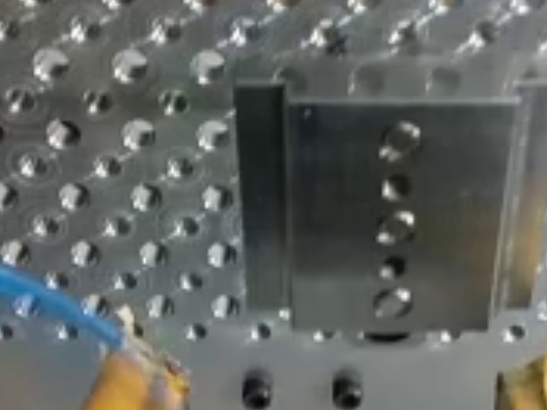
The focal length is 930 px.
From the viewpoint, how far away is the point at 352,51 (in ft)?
0.791

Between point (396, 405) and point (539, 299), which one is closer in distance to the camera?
point (539, 299)

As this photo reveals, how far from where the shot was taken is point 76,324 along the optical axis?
29.1 centimetres

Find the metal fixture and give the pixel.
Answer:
[390, 212]

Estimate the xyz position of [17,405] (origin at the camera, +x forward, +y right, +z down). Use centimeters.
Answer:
(31.7, -8.6, 6.7)

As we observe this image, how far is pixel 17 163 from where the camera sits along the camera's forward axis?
0.868ft

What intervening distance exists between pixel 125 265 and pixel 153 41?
0.239ft

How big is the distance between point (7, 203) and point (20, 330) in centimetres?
4.8

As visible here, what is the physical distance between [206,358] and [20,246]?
0.223 feet

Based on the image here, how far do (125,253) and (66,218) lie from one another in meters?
0.020

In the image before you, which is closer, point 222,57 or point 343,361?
point 222,57

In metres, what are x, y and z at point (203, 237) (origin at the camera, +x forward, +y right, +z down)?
(0.276, -0.020, 0.010)

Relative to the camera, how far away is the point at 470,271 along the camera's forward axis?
0.146m

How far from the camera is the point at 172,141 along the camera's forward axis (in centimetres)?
25.9

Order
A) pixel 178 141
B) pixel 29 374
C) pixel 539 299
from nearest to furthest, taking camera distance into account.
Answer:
1. pixel 178 141
2. pixel 539 299
3. pixel 29 374

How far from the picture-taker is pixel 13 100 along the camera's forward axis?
0.254 metres

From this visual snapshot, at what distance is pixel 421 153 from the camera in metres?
0.137

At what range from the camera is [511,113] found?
0.132 m
